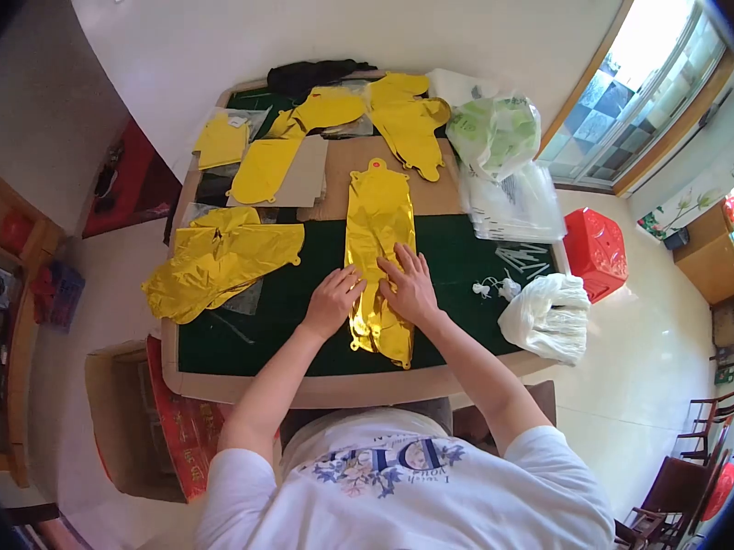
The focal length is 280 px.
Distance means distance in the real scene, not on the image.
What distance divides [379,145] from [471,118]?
0.260 metres

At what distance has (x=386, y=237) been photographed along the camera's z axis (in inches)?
22.20

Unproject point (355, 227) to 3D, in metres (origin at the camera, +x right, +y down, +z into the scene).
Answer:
(-0.022, -0.095, 0.562)

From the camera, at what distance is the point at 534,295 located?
0.472 meters

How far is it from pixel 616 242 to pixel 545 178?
2.323ft

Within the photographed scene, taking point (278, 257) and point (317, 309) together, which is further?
point (278, 257)

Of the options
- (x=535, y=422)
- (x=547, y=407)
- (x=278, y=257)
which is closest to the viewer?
(x=535, y=422)

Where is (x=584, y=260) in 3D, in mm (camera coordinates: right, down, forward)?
(966, -60, 978)

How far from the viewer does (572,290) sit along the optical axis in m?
0.513

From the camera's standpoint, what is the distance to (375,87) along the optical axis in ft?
2.335

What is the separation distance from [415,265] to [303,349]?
0.829ft

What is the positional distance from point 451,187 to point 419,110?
269 mm

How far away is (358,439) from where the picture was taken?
14.09 inches

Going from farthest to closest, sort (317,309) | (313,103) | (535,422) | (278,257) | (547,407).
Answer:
(547,407) > (313,103) > (278,257) > (317,309) > (535,422)

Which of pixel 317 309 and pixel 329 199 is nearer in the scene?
pixel 317 309

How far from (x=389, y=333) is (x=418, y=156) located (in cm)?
42.3

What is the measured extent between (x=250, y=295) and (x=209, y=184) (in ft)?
3.037

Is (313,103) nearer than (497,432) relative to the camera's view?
No

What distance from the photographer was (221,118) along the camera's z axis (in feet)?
2.148

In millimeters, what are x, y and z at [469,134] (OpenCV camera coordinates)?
(253, -345, 601)

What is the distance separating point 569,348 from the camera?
47.7cm

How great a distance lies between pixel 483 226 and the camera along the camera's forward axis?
57.3 centimetres

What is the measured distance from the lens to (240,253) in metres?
0.525
